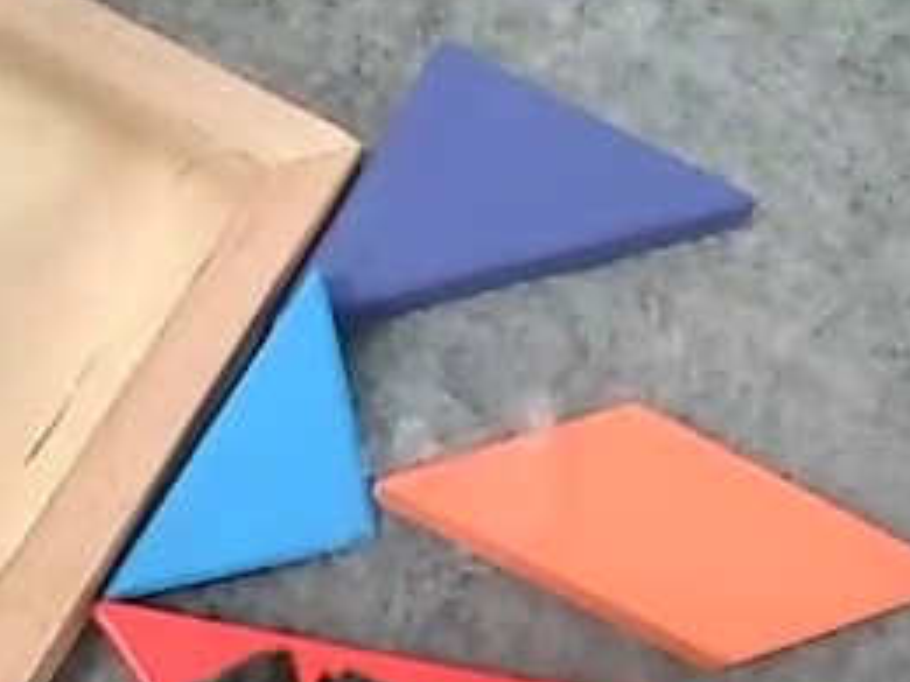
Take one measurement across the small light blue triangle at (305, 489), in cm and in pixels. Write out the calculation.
Real size ≈ 2.4 cm
Edges: (207, 427), (372, 532)
Size in the image = sqrt((372 - 207)^2 + (532 - 427)^2) = 196 px
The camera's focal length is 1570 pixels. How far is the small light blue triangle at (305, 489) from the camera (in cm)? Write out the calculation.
Depth = focal length * real size / size in the image = 1570 * 2.4 / 196 = 19.2 cm
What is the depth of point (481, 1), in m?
0.23
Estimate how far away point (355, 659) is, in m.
0.19
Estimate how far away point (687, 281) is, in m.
0.22
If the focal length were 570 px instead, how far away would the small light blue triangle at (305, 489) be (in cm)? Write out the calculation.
Depth = focal length * real size / size in the image = 570 * 2.4 / 196 = 7.0 cm
